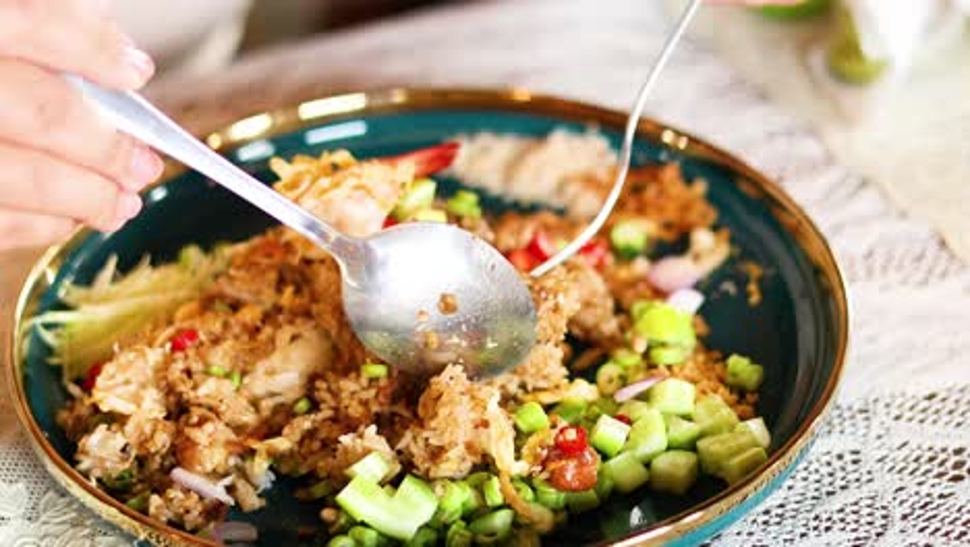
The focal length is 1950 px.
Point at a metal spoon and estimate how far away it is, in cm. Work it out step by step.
Pixel: (384, 268)
Opposite edges: (69, 77), (525, 351)
Apparent size = √((525 - 69)² + (351 - 77)²) = 532 px
Real size ≈ 16.0 cm
Distance = focal length × real size / apparent size = 1950 × 16.0 / 532 = 58.6 cm
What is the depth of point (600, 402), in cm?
59.4
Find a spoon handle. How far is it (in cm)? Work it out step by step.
Pixel: (206, 162)
Opposite edges: (67, 75), (351, 251)
Apparent size = √((351 - 67)² + (251 - 75)²) = 334 px
Real size ≈ 9.4 cm
Distance = focal length × real size / apparent size = 1950 × 9.4 / 334 = 54.9 cm
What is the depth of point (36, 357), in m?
0.610
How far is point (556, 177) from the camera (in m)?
0.695
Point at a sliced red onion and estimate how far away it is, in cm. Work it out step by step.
Pixel: (204, 485)
Opposite edges: (170, 473), (235, 500)
Apparent size = √((235 - 170)² + (500 - 473)²) = 70 px
Real size ≈ 2.0 cm
Distance = focal length × real size / apparent size = 1950 × 2.0 / 70 = 55.7 cm
